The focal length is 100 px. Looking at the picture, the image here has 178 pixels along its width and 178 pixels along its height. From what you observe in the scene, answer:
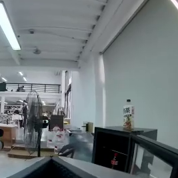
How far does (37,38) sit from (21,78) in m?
2.397

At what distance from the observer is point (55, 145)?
224.2cm

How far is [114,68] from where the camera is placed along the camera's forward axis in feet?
6.875

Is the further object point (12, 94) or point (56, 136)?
point (12, 94)

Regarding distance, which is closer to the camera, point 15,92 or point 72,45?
point 72,45

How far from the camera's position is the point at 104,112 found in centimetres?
225.3

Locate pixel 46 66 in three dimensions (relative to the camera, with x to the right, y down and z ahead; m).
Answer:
(-1.359, -0.772, 3.140)

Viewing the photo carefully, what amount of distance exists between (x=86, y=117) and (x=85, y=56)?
5.692 ft

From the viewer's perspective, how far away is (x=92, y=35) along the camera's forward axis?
7.718ft

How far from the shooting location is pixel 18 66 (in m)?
2.747

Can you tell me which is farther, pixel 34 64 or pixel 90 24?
pixel 34 64

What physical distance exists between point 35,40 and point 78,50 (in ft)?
4.097

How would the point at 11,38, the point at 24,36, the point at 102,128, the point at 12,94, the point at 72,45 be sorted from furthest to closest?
the point at 12,94 > the point at 72,45 > the point at 24,36 > the point at 11,38 > the point at 102,128

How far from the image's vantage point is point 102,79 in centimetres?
244.4

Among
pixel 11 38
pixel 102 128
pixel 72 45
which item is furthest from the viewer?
pixel 72 45

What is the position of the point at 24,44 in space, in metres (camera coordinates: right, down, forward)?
(-1.601, -1.287, 2.280)

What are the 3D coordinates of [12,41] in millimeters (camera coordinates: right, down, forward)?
(-1449, -1056, 1603)

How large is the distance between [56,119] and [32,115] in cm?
249.0

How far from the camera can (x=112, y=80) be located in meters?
2.141

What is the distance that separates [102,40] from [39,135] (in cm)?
223.6

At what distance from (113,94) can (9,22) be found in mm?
2249

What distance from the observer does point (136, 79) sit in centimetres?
154.3

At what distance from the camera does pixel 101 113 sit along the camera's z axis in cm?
222.7
